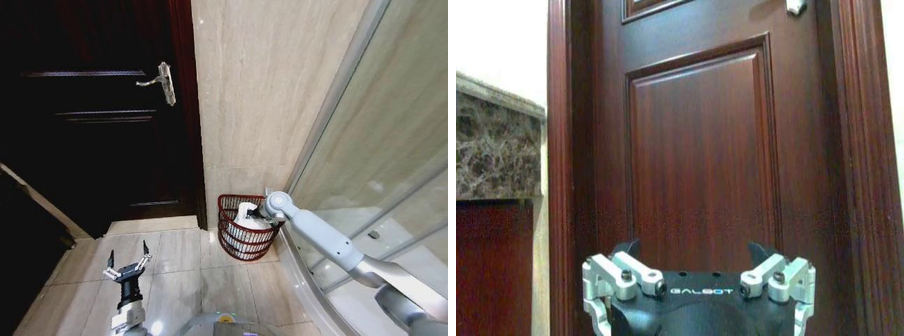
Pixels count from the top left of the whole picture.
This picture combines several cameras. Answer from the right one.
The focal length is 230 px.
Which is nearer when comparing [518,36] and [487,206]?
[487,206]

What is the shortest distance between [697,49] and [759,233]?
17.20 inches

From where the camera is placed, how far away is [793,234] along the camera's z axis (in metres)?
0.578

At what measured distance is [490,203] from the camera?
1.922 ft

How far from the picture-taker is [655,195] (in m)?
0.707

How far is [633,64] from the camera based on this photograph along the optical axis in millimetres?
751

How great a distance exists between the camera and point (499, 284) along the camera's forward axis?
2.006 feet

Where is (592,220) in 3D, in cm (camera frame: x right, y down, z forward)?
(-29.6, 12.4, 73.8)

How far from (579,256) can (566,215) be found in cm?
10.3

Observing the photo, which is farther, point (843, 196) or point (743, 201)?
point (743, 201)

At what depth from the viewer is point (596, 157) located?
76.9 centimetres

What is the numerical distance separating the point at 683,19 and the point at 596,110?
0.367m

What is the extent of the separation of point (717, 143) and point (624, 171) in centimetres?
30.7

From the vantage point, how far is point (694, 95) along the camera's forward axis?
68.3 centimetres

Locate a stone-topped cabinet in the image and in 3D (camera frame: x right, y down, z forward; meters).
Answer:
(498,161), at (-0.473, -0.016, 0.578)

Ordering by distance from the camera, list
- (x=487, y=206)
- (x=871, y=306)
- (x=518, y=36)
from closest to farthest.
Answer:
1. (x=871, y=306)
2. (x=487, y=206)
3. (x=518, y=36)

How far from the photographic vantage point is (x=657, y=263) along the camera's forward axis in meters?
0.693

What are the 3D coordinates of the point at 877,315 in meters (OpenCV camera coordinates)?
(0.363, 0.204, 0.425)
